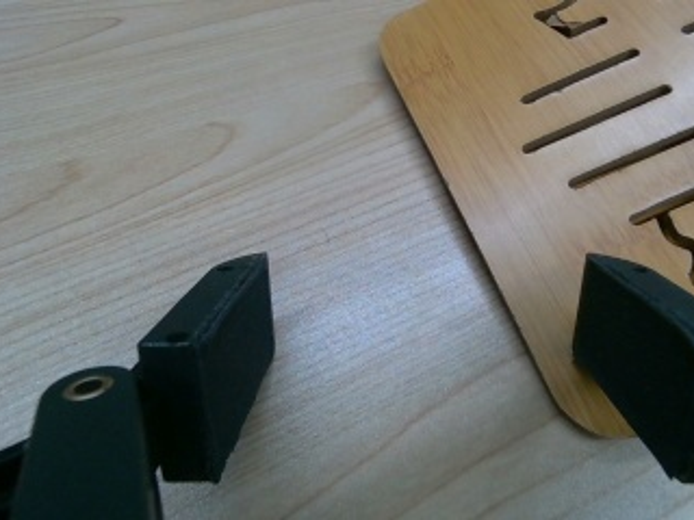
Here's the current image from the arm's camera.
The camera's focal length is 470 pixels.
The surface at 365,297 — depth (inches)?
Approx. 4.5 in.

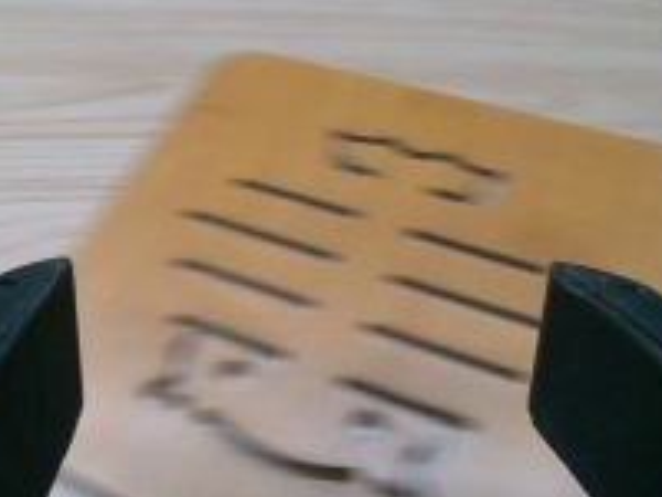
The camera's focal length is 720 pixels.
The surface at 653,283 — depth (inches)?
Approx. 7.1 in.

